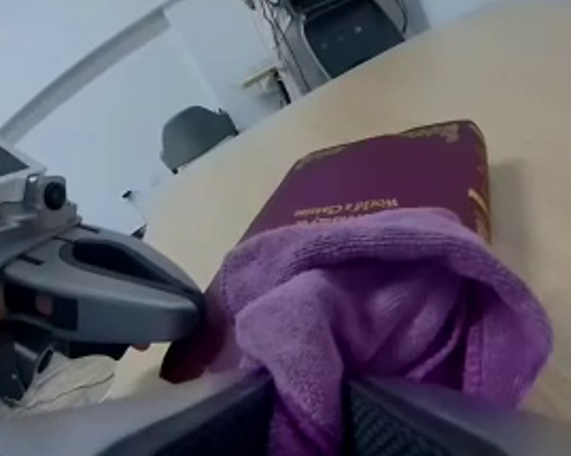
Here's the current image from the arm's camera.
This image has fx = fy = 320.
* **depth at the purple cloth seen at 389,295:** 108 millimetres
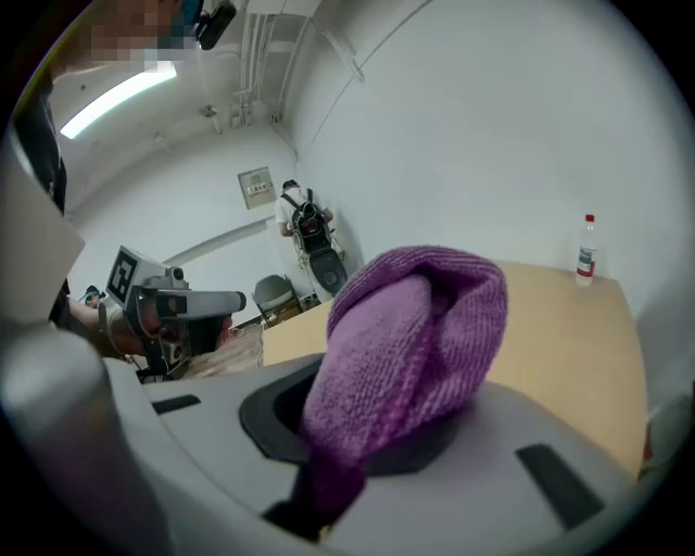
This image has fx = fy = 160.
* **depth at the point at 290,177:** 2214 millimetres
